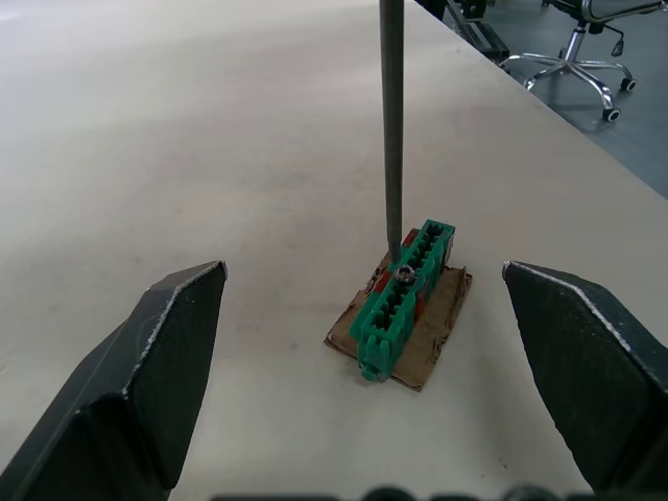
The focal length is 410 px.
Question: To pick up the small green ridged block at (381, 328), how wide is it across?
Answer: Approximately 0.013 metres.

